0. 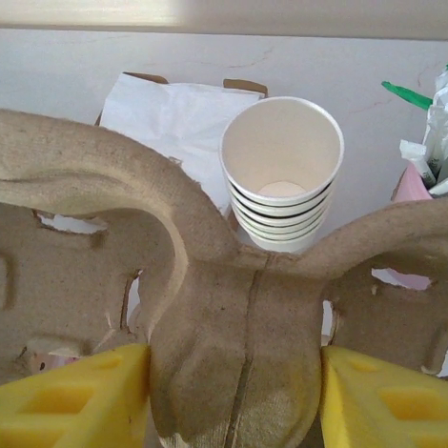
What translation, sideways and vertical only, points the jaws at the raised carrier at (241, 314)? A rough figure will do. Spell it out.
Right: one millimetre, then up: nineteen millimetres.
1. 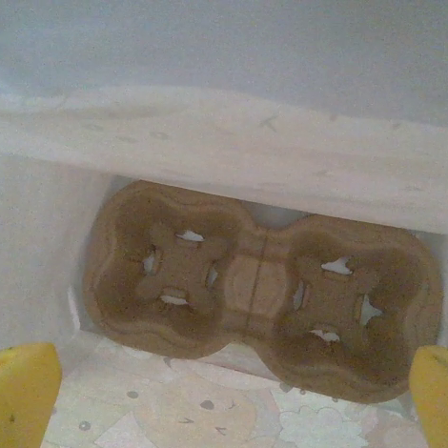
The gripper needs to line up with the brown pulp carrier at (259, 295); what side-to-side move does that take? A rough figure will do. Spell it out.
Right: sixteen millimetres.
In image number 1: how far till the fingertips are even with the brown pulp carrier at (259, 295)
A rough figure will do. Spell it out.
One hundred sixteen millimetres.
